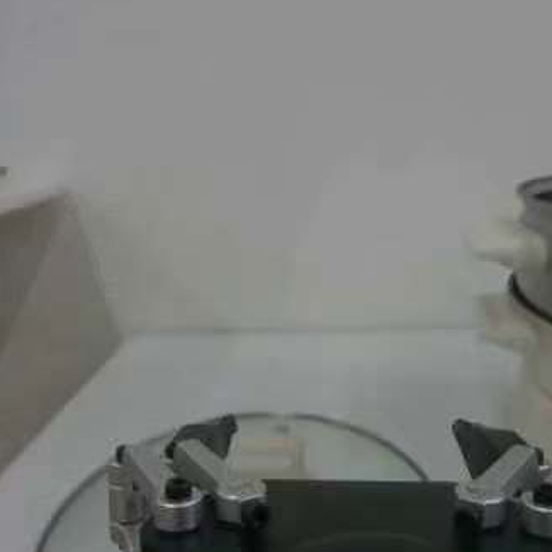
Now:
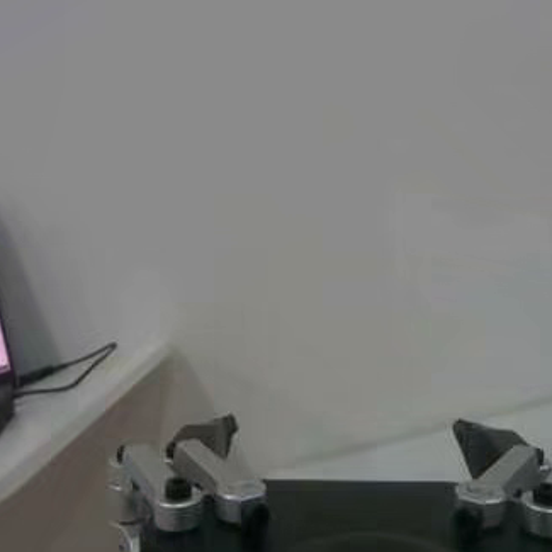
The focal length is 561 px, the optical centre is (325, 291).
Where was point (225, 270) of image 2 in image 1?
[132, 127]
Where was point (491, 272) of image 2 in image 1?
[381, 197]
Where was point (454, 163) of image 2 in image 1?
[373, 84]
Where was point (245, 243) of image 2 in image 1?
[158, 106]
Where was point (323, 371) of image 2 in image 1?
[206, 249]
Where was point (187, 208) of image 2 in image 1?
[108, 53]
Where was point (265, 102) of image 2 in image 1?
out of view
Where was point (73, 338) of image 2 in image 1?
out of view
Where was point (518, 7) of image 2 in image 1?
out of view
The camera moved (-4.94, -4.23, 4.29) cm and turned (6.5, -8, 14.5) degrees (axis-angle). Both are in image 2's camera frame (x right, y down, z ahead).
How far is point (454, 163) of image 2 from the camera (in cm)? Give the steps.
Same point in image 1: (373, 84)
Lens distortion: small
Corrected for the turn = (373, 84) rotated by (-6.5, 8, -14.5) degrees = (404, 136)
Parallax in x = 404 - 454 = -50 px
Pixels from centre = 404 - 325 = 79 px
Depth = (focal length · move right - pixels from centre · move ahead) / parallax = (561 · (-4.94) - 79 · 4.29) / (-50) = (-2771.34 - 338.91) / (-50) = -3110.25 / (-50) = 62.2 cm
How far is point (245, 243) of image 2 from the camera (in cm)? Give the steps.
Same point in image 1: (158, 106)
Lens distortion: small
Corrected for the turn = (158, 106) rotated by (-6.5, 8, -14.5) degrees = (212, 214)
Parallax in x = 212 - 245 = -33 px
Pixels from centre = 212 - 325 = -113 px
Depth = (focal length · move right - pixels from centre · move ahead) / parallax = (561 · (-4.94) - (-113) · 4.29) / (-33) = (-2771.34 - (-484.77)) / (-33) = -2286.57 / (-33) = 69.3 cm
